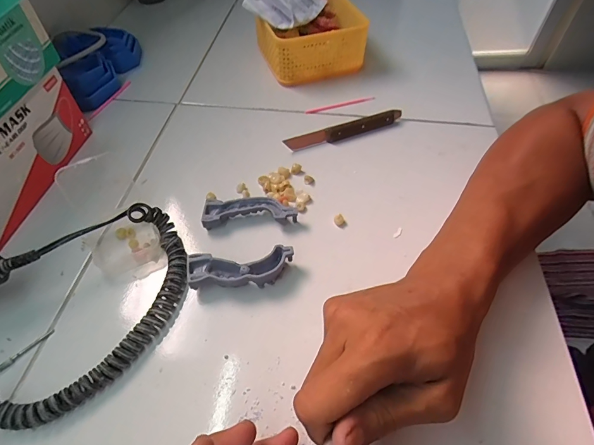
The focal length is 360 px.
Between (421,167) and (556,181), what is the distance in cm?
12.8

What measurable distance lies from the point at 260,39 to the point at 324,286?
1.235ft

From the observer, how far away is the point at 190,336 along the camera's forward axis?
11.21 inches

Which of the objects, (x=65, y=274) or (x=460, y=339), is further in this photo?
(x=65, y=274)

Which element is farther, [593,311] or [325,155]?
[593,311]

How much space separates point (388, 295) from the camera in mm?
230

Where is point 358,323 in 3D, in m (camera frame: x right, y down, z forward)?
(0.035, 0.058, 0.207)

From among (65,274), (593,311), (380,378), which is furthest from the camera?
(593,311)

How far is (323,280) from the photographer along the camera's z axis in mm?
311

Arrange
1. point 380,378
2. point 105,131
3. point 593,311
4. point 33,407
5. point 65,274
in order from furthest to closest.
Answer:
point 593,311
point 105,131
point 65,274
point 33,407
point 380,378

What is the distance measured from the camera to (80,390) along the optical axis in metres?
0.25

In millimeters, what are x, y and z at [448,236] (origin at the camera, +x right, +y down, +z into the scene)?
(121, 11, 287)

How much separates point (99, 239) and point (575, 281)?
1.28m

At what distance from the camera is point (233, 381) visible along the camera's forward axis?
0.26 metres

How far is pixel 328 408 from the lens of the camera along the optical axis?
0.18 meters

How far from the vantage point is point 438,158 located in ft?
1.31

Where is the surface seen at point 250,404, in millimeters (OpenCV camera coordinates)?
(-33, 129, 255)

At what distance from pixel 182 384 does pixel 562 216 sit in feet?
1.08

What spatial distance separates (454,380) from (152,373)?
0.682 ft

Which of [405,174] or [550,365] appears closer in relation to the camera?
[550,365]

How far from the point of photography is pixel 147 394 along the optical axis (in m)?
0.26

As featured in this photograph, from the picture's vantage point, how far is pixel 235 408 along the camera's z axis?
25.3 cm
